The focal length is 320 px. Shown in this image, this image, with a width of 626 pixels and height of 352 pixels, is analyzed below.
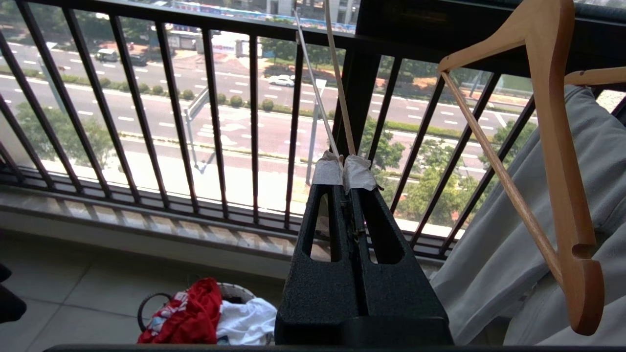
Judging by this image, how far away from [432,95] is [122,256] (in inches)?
57.48

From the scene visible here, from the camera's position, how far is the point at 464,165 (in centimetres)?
102.1

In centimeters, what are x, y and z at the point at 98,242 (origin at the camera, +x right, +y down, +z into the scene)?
(-95.7, 29.4, 139.8)

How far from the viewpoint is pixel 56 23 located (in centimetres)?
88.0

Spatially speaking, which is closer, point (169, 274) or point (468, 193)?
point (468, 193)

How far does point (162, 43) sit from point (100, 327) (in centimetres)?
112.2

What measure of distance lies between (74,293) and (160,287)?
1.124ft

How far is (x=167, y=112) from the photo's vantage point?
3.389 ft

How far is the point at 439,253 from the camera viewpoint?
1242mm

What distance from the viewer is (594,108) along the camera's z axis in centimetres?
45.1

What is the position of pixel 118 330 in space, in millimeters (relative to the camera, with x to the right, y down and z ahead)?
(-774, 611, 1246)

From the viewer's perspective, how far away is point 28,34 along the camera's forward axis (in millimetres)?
920

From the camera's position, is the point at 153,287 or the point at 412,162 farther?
the point at 153,287

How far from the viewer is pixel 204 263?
4.553 ft

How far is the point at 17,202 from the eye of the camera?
131.0cm

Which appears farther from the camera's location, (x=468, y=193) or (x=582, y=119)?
(x=468, y=193)

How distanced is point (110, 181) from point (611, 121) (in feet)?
5.034

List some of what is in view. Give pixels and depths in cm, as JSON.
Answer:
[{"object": "white cloth", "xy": [247, 320], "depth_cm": 96.5}]
